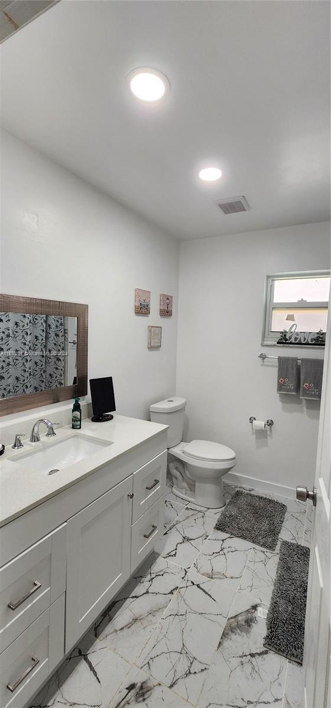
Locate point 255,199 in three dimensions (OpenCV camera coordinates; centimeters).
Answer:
(61, -105, 209)

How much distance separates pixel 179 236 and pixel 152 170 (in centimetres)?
120

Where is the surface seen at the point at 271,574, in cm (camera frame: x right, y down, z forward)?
(63, 131, 183)

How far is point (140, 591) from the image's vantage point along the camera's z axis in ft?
5.50

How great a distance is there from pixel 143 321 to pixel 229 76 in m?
1.70

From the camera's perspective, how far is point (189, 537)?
214cm

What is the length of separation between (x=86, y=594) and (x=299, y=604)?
1124 mm

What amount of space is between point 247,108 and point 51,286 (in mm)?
1251

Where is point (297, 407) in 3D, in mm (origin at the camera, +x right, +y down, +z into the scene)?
(1122, 456, 2631)

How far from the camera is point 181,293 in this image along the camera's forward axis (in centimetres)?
314

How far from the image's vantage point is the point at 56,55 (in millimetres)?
1049

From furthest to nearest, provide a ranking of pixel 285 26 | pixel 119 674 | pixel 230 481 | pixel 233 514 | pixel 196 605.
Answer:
pixel 230 481 > pixel 233 514 > pixel 196 605 > pixel 119 674 > pixel 285 26

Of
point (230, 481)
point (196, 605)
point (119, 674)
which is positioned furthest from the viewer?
point (230, 481)

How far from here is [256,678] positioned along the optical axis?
4.22ft

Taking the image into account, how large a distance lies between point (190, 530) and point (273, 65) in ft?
8.34

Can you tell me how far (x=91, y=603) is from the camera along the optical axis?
1342 millimetres

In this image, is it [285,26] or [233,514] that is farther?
[233,514]

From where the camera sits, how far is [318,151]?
153 cm

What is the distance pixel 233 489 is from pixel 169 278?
2069 mm

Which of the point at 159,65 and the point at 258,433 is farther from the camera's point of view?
the point at 258,433

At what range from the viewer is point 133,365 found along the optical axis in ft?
8.20

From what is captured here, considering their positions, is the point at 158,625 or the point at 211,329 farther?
the point at 211,329

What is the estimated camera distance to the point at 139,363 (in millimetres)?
2580
